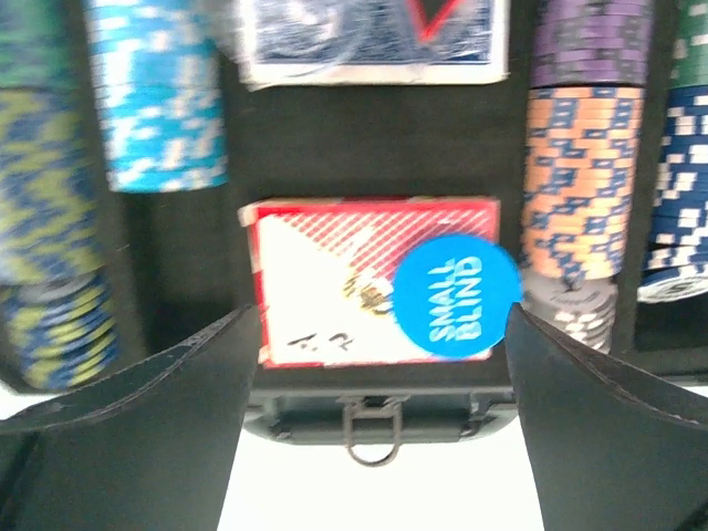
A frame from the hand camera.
Prompt: Between point <675, 170> and point <564, 383>, which is nearer the lens?
Response: Point <564, 383>.

Prompt: What's the depth to point <160, 222>?
Response: 21.0 cm.

Prompt: What distance is point <623, 269> from the camera at?
Response: 18.5 cm.

